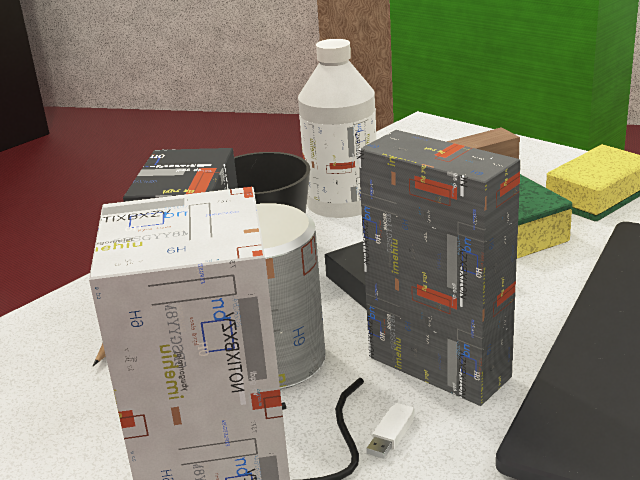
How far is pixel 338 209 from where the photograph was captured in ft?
2.739

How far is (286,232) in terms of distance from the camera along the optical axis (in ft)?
1.910

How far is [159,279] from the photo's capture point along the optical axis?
373mm

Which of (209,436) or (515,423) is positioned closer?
(209,436)

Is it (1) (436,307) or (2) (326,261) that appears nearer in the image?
(1) (436,307)

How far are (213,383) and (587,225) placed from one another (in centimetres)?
48.9

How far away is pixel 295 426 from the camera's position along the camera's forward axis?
1.908 feet

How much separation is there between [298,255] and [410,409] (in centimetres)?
12.2

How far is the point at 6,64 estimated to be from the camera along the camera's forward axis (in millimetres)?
3564

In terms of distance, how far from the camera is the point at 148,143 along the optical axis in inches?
142.73

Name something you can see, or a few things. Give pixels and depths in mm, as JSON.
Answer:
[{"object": "bottle", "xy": [335, 130], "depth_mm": 798}, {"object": "box", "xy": [440, 261], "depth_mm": 558}]

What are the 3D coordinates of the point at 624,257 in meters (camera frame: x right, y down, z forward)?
(0.242, 0.014, 0.717)

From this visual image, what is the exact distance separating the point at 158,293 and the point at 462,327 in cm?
25.0

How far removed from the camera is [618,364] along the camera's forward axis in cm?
59.6

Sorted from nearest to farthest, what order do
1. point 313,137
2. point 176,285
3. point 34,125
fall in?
point 176,285, point 313,137, point 34,125

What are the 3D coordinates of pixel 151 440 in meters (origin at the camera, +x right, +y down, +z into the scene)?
(-0.077, 0.091, 0.411)

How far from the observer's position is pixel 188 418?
1.339 ft

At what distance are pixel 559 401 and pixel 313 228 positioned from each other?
0.191 m
